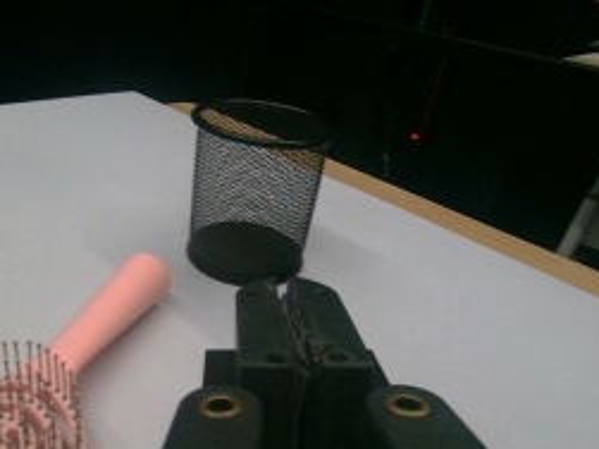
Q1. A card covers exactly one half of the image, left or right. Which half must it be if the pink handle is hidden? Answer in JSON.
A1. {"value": "left"}

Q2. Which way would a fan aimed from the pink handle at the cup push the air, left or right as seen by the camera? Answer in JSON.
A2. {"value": "right"}

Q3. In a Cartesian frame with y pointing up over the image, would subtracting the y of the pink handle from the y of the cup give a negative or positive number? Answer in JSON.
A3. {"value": "positive"}

